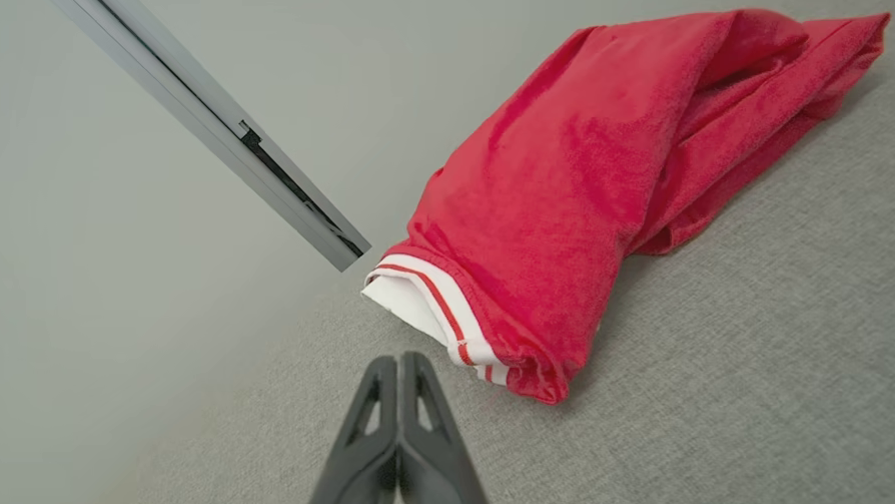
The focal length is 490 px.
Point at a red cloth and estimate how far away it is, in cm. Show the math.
Position in the image: (662, 108)
Opposite edges: (449, 338), (760, 10)
Apparent span = √((760 - 449)² + (338 - 10)²) = 452 px
Actual span ≈ 18.6 cm
Distance from the camera = focal length × actual span / apparent span = 490 × 18.6 / 452 = 20.2 cm
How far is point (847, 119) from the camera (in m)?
0.202
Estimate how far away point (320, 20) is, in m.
0.492
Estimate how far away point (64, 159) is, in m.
0.504
